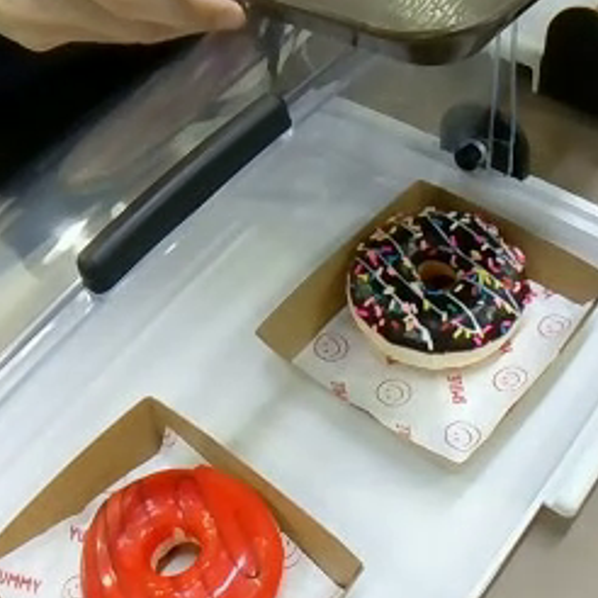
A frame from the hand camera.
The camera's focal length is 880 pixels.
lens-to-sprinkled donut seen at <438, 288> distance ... 449 millimeters
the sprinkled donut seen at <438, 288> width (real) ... 91 millimeters
